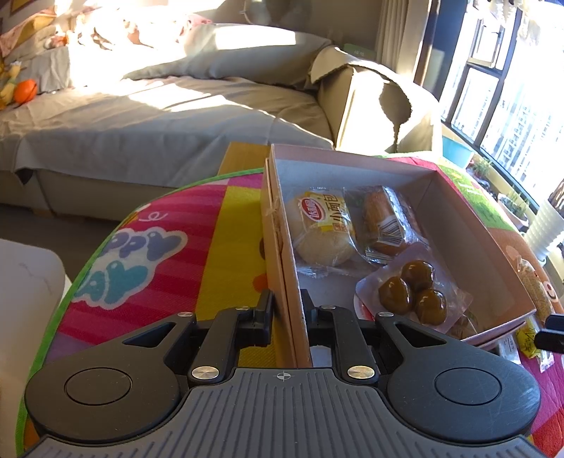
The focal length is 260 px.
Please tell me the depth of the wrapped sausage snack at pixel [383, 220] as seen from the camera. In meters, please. Approximately 0.219 m.
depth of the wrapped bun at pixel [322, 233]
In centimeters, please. Approximately 19.4 cm.
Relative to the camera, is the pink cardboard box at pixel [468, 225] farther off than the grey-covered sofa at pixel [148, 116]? No.
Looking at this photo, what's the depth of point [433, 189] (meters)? Approximately 0.259 m.
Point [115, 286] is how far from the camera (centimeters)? Approximately 16.5 cm.
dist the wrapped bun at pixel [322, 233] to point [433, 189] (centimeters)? Approximately 16.0 cm.
